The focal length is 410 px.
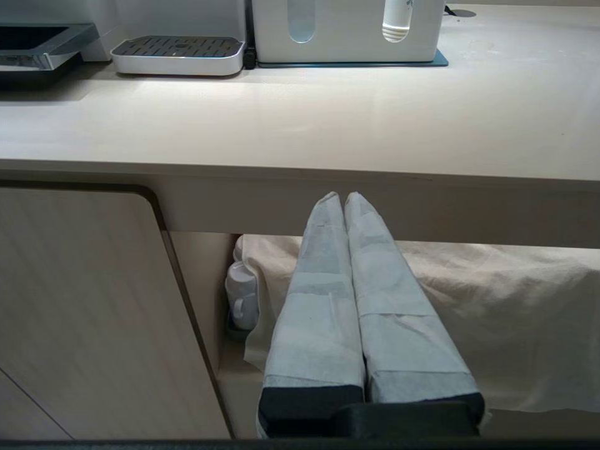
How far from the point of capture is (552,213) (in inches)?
16.95

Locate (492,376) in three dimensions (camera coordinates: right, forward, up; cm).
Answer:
(36.1, 74.8, -28.4)

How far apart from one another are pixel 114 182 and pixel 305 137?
0.218 meters

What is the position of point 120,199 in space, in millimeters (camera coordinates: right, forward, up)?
(-200, 457, 29)

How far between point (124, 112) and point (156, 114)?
4.2cm

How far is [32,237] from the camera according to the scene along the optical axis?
0.515 m

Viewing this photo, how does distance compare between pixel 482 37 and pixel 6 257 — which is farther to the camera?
pixel 482 37

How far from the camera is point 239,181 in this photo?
17.28 inches

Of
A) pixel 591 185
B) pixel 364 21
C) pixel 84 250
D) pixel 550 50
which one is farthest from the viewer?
pixel 550 50

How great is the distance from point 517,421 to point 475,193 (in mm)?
609

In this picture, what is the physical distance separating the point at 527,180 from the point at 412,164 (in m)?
0.115

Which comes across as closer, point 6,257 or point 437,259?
point 6,257

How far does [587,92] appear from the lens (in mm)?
558

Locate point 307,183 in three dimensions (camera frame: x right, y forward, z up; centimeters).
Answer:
(0.7, 43.1, 4.4)

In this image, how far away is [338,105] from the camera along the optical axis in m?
0.527

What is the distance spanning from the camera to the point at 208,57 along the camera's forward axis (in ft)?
1.916

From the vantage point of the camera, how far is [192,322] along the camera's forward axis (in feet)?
2.049

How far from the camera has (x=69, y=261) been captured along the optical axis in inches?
21.31

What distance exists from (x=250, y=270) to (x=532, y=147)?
484 mm

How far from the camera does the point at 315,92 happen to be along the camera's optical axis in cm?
55.7

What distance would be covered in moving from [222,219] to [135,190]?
100 mm

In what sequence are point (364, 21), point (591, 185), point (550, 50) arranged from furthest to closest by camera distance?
point (550, 50) > point (364, 21) > point (591, 185)

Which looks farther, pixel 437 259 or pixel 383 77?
pixel 437 259
